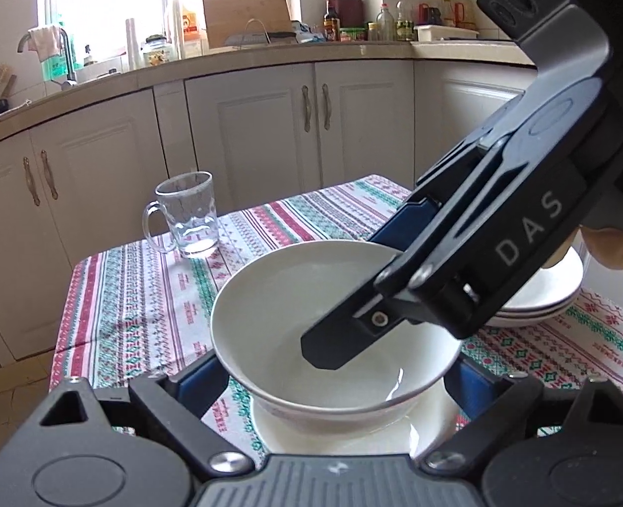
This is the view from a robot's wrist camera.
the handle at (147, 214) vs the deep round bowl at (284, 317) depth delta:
261mm.
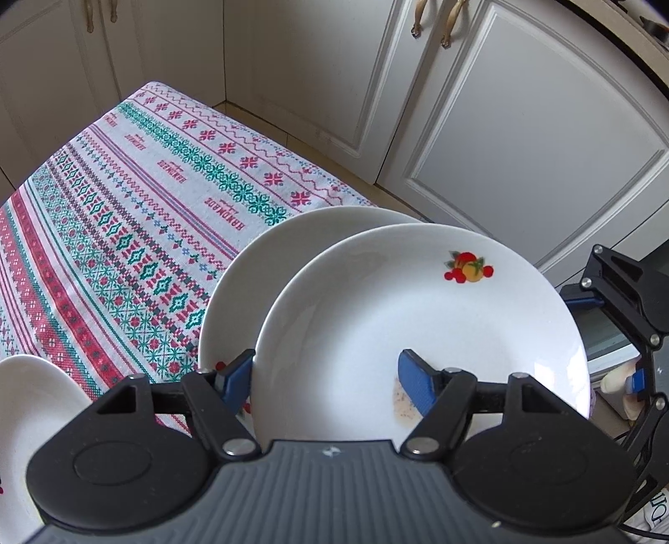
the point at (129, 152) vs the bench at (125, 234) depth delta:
34mm.
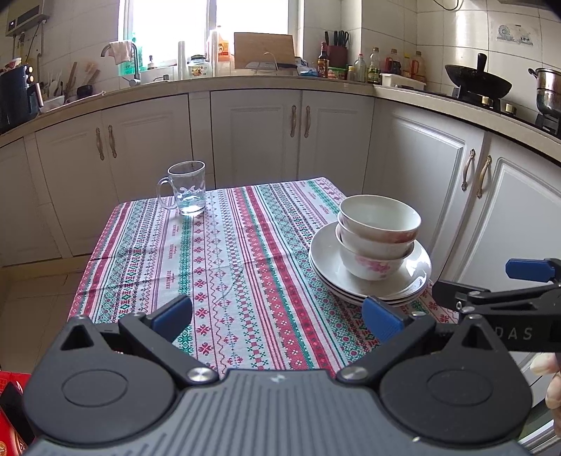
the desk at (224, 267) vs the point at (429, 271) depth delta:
80mm.
